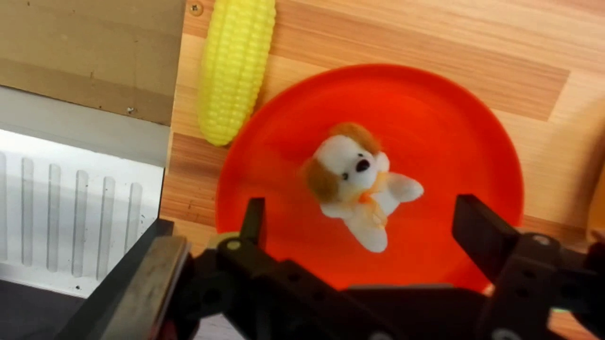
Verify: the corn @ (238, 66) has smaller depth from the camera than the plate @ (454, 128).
Yes.
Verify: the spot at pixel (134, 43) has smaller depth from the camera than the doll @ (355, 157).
No.
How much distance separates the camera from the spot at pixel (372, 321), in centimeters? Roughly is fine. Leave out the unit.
7
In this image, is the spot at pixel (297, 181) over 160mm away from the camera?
Yes.
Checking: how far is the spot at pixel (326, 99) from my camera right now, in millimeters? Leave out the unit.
203
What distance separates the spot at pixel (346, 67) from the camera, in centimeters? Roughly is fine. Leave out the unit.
19
